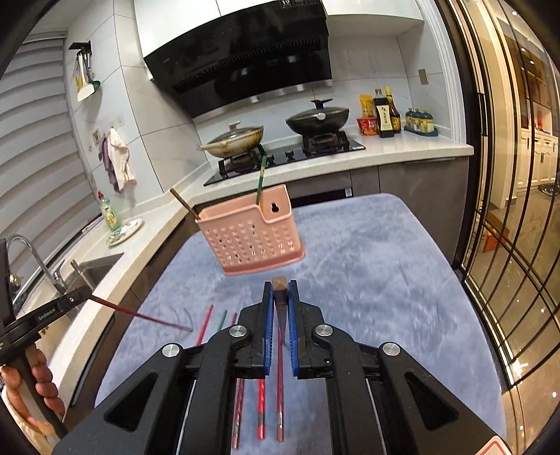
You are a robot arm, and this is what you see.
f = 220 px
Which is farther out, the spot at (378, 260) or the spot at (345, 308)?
the spot at (378, 260)
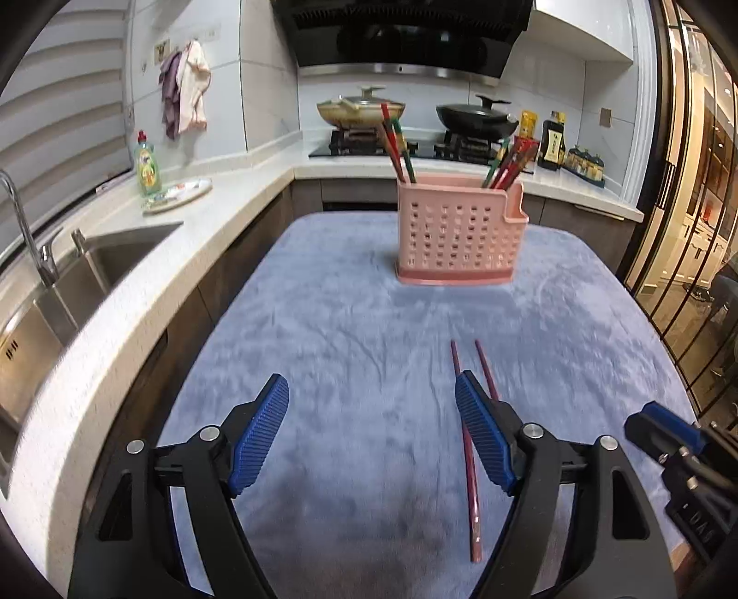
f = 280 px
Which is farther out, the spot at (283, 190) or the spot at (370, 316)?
the spot at (283, 190)
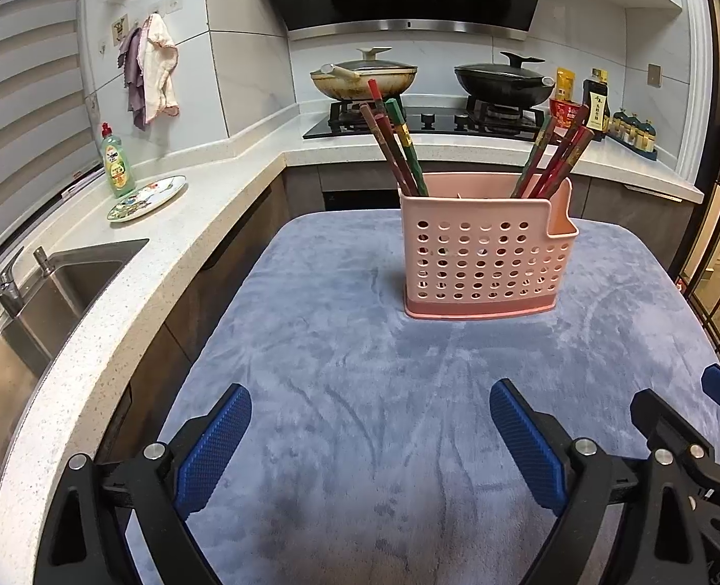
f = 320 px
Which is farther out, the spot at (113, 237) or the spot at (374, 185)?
the spot at (374, 185)
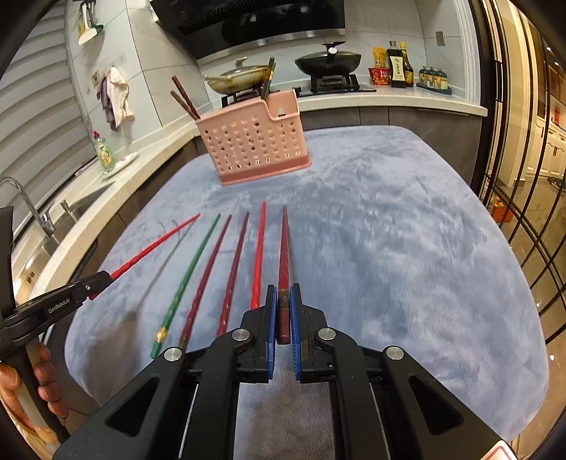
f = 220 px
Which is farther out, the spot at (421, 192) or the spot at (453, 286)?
the spot at (421, 192)
